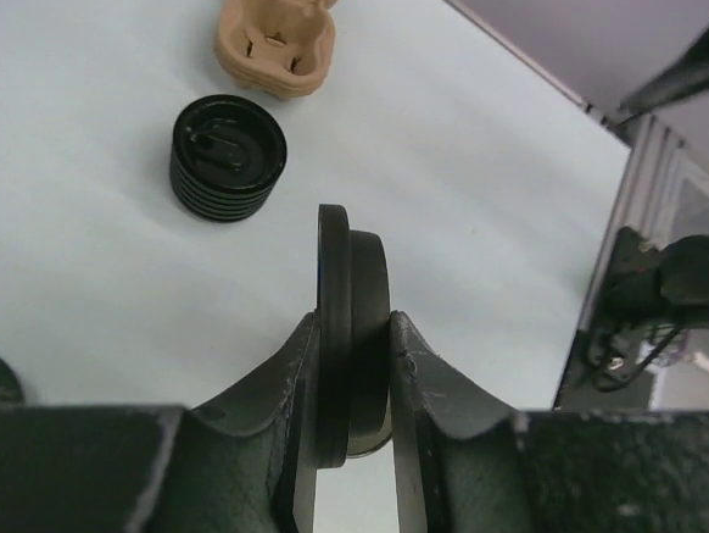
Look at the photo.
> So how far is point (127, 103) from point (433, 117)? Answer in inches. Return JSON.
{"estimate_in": 13}
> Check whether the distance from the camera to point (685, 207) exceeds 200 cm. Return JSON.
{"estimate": false}
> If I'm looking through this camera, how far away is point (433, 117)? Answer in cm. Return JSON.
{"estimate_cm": 55}
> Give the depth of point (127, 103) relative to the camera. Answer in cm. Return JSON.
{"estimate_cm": 44}
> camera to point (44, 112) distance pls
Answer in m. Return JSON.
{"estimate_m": 0.41}
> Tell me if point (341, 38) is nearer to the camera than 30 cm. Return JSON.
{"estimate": false}
